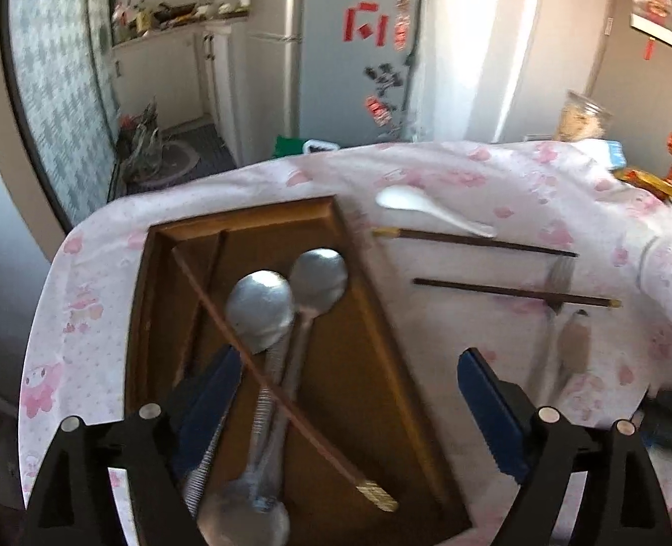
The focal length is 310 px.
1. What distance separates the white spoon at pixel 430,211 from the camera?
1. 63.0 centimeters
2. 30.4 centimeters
2
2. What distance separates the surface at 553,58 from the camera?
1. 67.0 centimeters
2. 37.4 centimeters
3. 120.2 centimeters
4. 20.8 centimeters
1
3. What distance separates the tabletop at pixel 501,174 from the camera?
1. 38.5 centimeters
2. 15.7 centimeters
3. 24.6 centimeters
1
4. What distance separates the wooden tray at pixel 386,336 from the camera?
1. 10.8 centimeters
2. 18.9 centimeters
2
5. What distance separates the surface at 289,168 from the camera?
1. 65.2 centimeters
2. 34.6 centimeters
2
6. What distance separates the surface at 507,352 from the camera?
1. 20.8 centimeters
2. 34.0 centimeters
1
